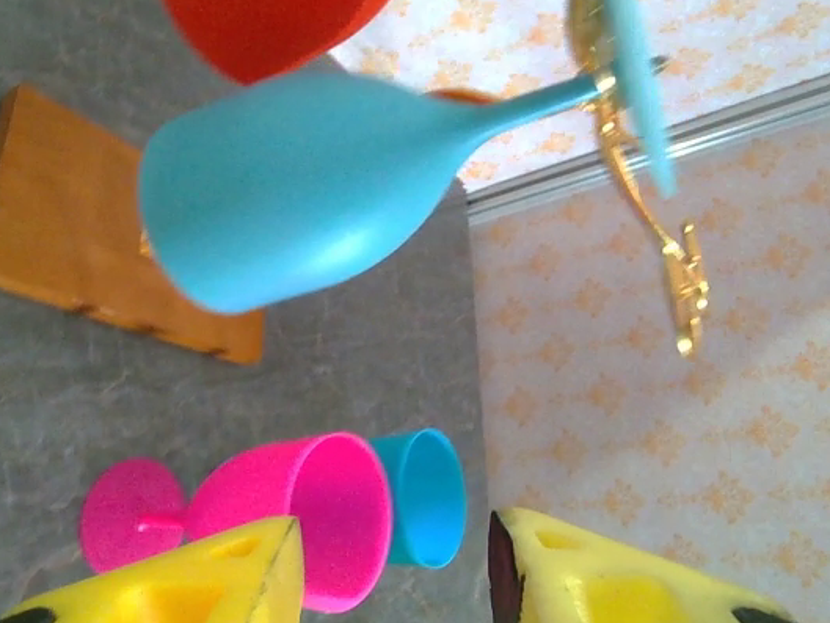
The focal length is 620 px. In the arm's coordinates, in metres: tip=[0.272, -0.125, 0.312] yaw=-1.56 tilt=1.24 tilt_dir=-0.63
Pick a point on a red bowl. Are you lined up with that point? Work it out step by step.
Red bowl: at (259, 2)
Going straight down, the gripper lands: left of the image
Offset right in the image ≈ 0.035 m
Offset up in the image ≈ 0.206 m
Image right, in the arm's axes = (cos(yaw), sin(yaw)) = (cos(-1.56), sin(-1.56)) = (0.011, -1.000)
Image up, in the arm's axes = (-sin(yaw), cos(yaw)) = (1.000, 0.011)
Move = offset right × image right + offset up × image up = 0.035 × (0.011, -1.000) + 0.206 × (1.000, 0.011) = (0.206, -0.033) m
Target = tip + move = (0.272, -0.125) + (0.206, -0.033) = (0.478, -0.158) m
Distance to move = √(0.206² + (-0.033)²) = 0.209 m
Lined up (within 0.02 m)? 0.209 ≥ 0.02, so no
